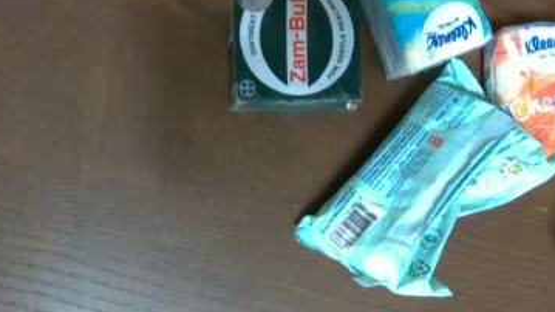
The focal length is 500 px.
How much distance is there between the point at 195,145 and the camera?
0.26 metres

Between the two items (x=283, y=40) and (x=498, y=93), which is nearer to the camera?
(x=283, y=40)

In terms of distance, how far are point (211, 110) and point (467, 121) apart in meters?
0.13

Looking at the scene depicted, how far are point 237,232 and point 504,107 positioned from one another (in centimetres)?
15.2

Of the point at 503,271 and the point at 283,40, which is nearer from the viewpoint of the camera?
the point at 283,40

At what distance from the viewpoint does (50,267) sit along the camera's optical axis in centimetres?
24.2

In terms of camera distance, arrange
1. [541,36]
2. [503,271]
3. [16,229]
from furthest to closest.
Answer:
[503,271], [541,36], [16,229]

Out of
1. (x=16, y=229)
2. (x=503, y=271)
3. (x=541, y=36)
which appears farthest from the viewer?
(x=503, y=271)

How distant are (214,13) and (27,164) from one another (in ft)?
0.40

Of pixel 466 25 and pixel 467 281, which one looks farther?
pixel 467 281

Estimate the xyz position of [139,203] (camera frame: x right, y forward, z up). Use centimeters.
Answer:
(-7.0, 25.2, -2.4)

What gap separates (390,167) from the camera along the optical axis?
0.25 meters

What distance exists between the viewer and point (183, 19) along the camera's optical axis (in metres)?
0.26

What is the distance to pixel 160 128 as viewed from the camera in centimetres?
25.5

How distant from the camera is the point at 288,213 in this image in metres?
0.27

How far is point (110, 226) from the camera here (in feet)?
0.81

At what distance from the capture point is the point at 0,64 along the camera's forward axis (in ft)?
0.80

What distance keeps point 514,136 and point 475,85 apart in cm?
3.6

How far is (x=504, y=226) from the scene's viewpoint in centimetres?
28.7

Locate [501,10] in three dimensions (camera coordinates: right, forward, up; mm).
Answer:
(125, 293, 81)

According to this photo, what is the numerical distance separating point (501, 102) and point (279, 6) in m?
0.12

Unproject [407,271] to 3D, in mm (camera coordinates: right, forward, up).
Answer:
(61, 238, -55)

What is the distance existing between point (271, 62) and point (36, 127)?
120 mm
